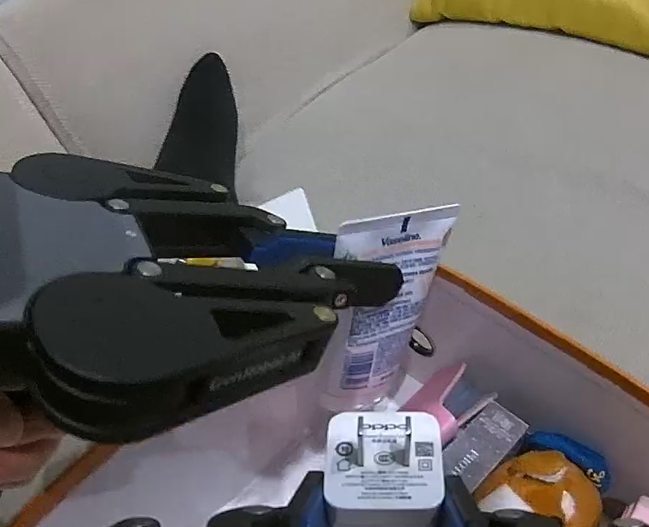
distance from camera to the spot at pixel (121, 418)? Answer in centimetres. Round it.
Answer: About 12 cm.
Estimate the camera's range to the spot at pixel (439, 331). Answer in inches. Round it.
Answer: About 11 in.
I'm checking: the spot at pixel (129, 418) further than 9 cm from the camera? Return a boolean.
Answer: True
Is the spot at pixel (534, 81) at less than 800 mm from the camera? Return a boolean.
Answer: True
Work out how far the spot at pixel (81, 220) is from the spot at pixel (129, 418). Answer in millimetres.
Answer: About 68 mm.
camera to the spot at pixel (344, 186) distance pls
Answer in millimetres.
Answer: About 485 mm.
